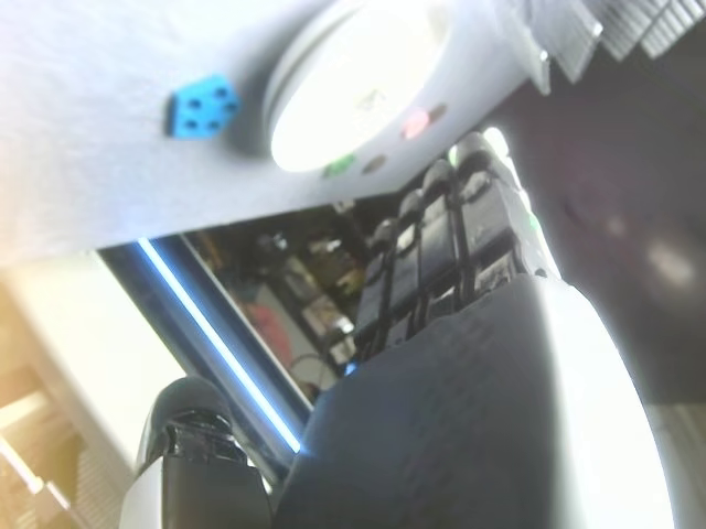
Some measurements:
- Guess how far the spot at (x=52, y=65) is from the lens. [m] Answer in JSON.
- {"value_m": 0.165}
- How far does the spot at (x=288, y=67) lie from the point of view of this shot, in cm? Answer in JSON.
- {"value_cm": 24.9}
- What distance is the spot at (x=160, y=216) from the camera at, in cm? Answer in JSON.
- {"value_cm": 32.8}
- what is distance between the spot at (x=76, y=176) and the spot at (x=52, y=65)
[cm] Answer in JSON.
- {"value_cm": 8.1}
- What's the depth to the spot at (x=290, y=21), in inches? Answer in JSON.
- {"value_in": 9.5}
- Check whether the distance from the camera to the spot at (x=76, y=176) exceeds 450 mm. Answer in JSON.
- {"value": false}
